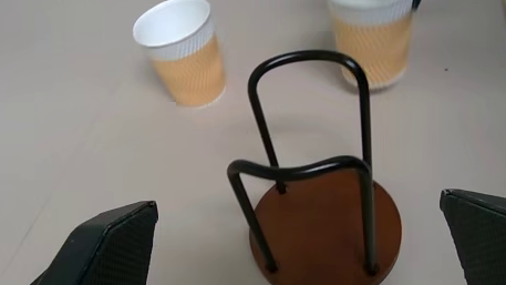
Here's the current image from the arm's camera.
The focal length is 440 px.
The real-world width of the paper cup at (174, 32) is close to 5.9 centimetres.
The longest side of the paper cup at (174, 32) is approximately 9.3 centimetres.
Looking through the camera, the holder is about 26.8 centimetres away.
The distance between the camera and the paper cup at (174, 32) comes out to 38.6 centimetres.
